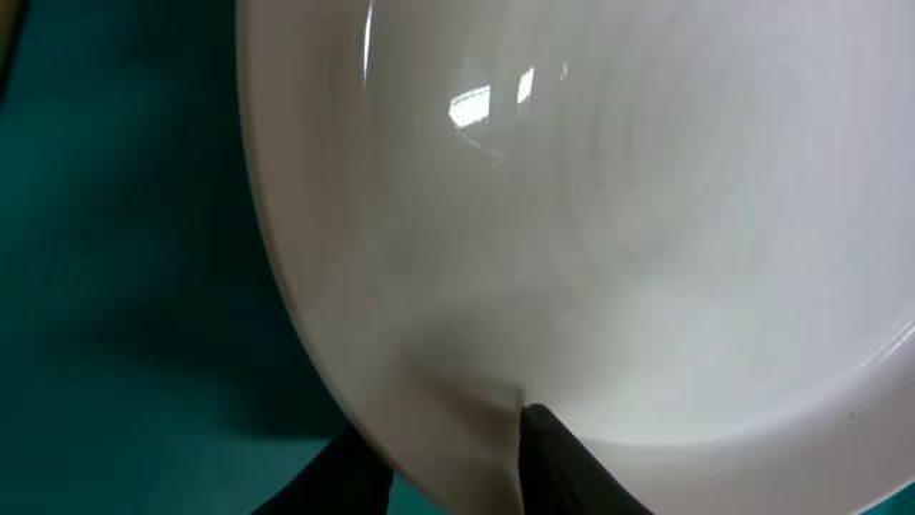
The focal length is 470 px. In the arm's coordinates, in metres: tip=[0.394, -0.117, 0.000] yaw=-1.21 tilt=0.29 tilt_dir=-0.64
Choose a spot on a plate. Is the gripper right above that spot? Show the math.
Plate: pixel (644, 215)
Going straight down, the gripper lands at: (454, 423)
Gap right in the picture ≈ 0.035 m
Gap up in the picture ≈ 0.042 m
Picture right, in the arm's axes = (cos(yaw), sin(yaw)) = (cos(-1.21), sin(-1.21)) = (0.353, -0.936)
Picture up, in the arm's axes = (-sin(yaw), cos(yaw)) = (0.936, 0.353)
Move = gap right × picture right + gap up × picture up = 0.035 × (0.353, -0.936) + 0.042 × (0.936, 0.353) = (0.052, -0.018) m
Goal = tip + move = (0.394, -0.117) + (0.052, -0.018) = (0.446, -0.135) m
Length of the move = √(0.052² + (-0.018)²) = 0.055 m
Lined up (within 0.02 m)? 0.055 ≥ 0.02, so no
